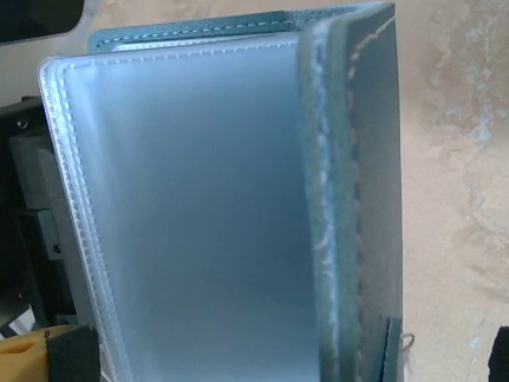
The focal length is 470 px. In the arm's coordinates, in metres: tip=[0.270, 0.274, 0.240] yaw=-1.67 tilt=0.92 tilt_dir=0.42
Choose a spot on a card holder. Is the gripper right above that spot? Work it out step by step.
Card holder: pixel (228, 153)
Spot straight below the gripper: (499, 332)
Offset right in the image ~ -0.002 m
Offset up in the image ~ 0.036 m
Image right, in the arm's axes = (cos(yaw), sin(yaw)) = (cos(-1.67), sin(-1.67)) = (-0.099, -0.995)
Image up, in the arm's axes = (-sin(yaw), cos(yaw)) = (0.995, -0.099)
Move = offset right * image right + offset up * image up = -0.002 * (-0.099, -0.995) + 0.036 * (0.995, -0.099) = (0.036, -0.002) m
New position = tip + move = (0.270, 0.274) + (0.036, -0.002) = (0.306, 0.272) m
Length of the move = sqrt(0.036**2 + (-0.002)**2) = 0.036 m
Lined up (within 0.02 m)? 0.036 >= 0.02, so no
